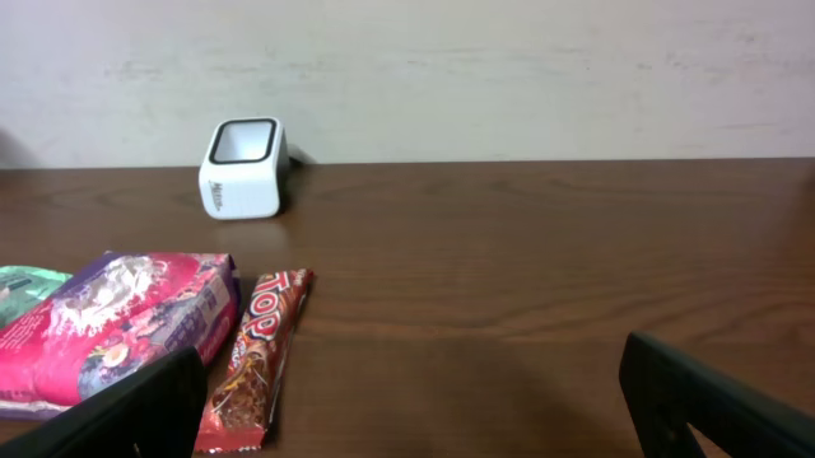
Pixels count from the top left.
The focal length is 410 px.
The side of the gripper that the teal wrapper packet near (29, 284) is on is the left.
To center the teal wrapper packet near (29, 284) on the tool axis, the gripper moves 30 centimetres left and 11 centimetres down.
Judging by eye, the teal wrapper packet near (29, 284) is 33 centimetres from the camera.
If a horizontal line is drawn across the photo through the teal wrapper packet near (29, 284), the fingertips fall below it.
